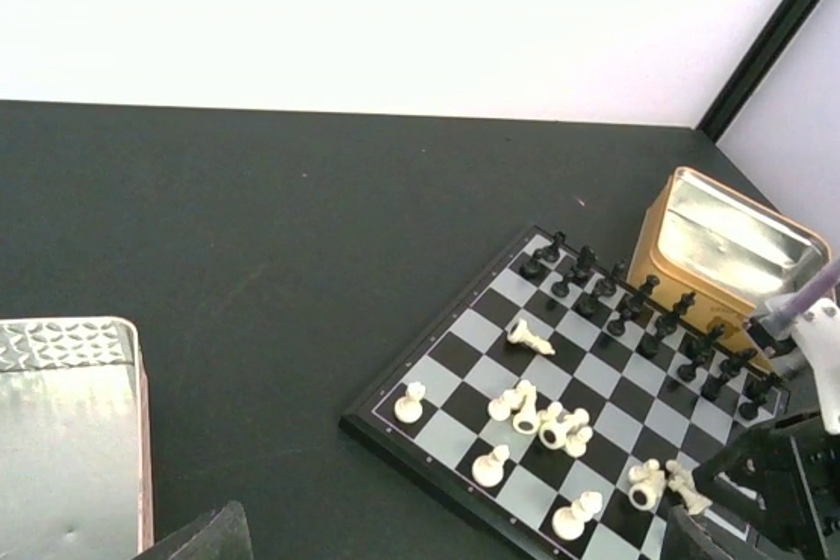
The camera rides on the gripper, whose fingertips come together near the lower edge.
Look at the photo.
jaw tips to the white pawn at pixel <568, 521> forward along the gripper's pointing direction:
8 in
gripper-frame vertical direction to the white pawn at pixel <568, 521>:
Down
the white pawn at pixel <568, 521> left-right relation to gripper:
Right
